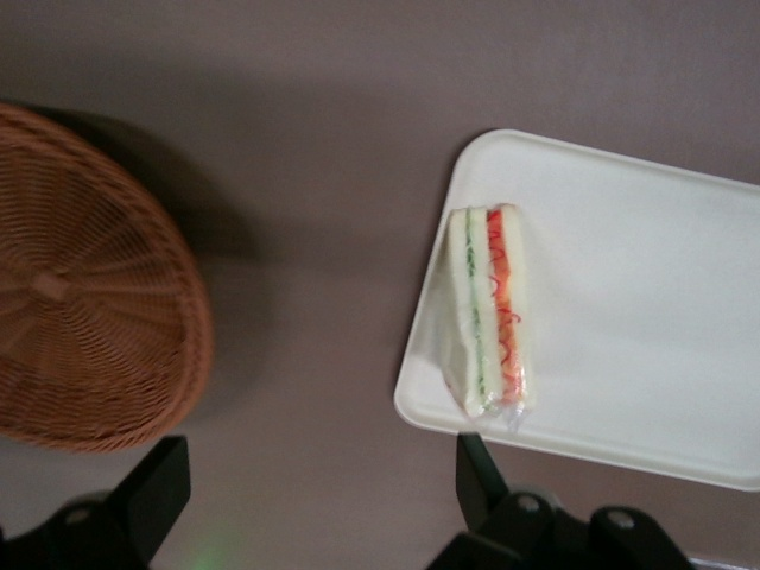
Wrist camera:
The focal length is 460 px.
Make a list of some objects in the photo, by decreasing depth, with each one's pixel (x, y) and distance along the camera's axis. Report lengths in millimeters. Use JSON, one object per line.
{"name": "brown wicker basket", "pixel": [106, 334], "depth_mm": 397}
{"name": "white plastic tray", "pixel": [644, 277], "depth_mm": 355}
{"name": "wrapped sandwich", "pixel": [483, 337], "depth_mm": 302}

